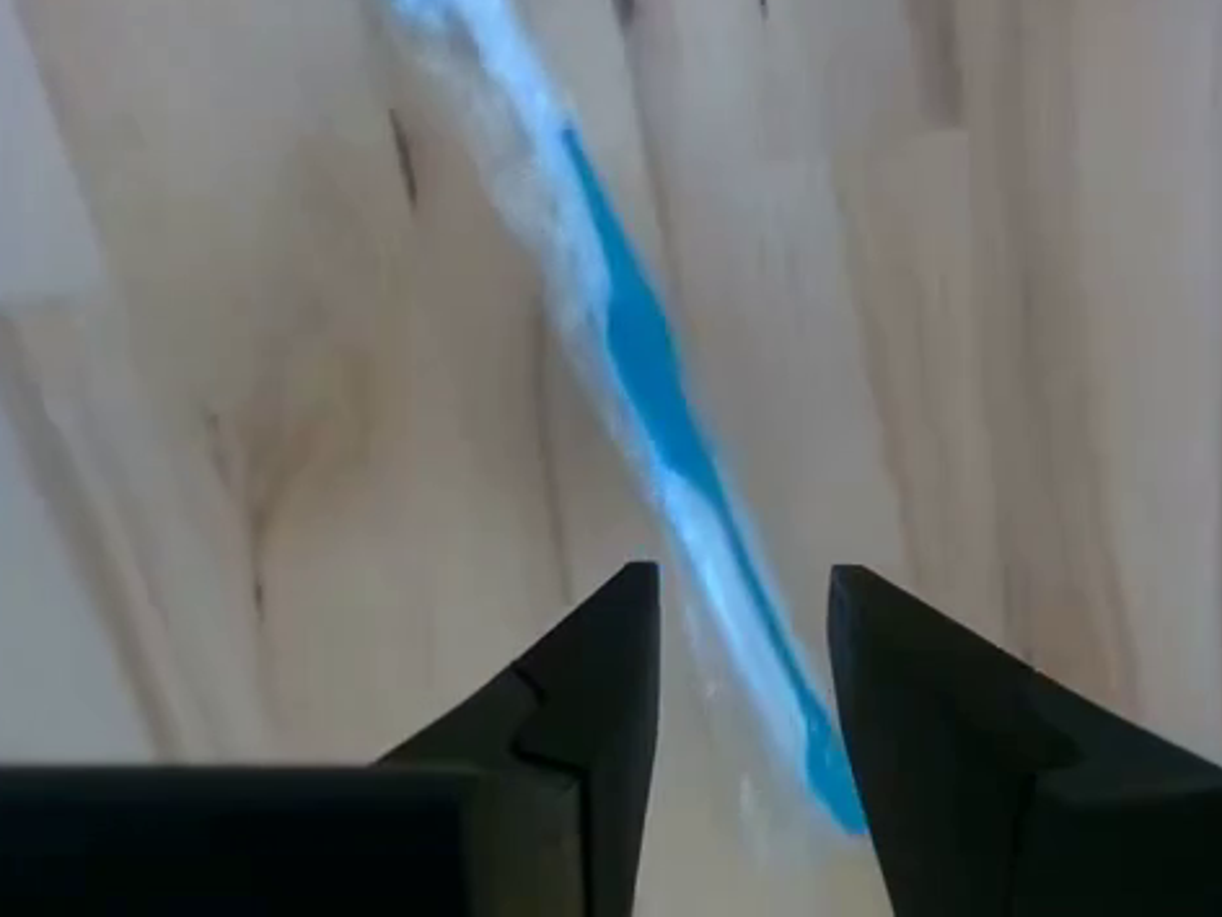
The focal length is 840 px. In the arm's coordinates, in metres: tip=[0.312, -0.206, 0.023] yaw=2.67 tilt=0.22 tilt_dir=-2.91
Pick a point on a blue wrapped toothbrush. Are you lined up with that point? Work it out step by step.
Blue wrapped toothbrush: pixel (640, 397)
Spot straight below the gripper: (695, 519)
Gap right in the image ≈ -0.010 m
Gap up in the image ≈ 0.021 m
Image right, in the arm's axes = (cos(yaw), sin(yaw)) = (cos(2.67), sin(2.67)) = (-0.891, 0.454)
Image up, in the arm's axes = (-sin(yaw), cos(yaw)) = (-0.454, -0.891)
Move = gap right × image right + gap up × image up = -0.010 × (-0.891, 0.454) + 0.021 × (-0.454, -0.891) = (-0.001, -0.023) m
Goal = tip + move = (0.312, -0.206) + (-0.001, -0.023) = (0.311, -0.229) m
Distance to move = √((-0.001)² + (-0.023)²) = 0.023 m
Lined up (within 0.02 m)? 0.023 ≥ 0.02, so no
